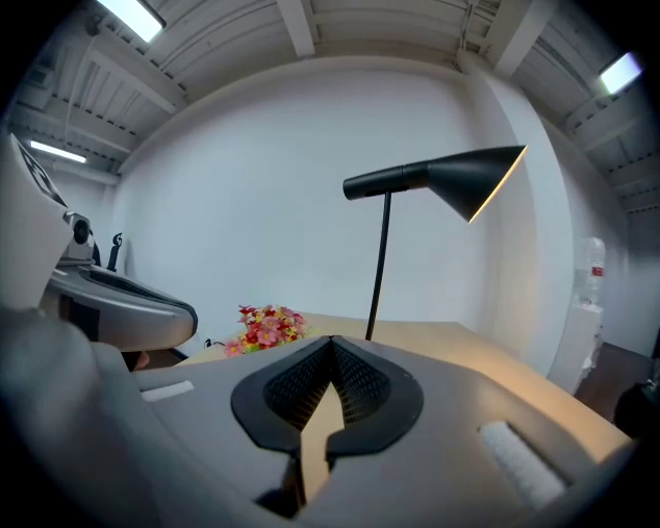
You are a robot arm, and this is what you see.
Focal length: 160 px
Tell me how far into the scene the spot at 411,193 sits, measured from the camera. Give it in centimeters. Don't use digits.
Seventy-one centimetres.
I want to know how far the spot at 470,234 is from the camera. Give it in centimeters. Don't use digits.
Sixty-seven centimetres.
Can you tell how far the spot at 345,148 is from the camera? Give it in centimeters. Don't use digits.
Seventy-six centimetres.
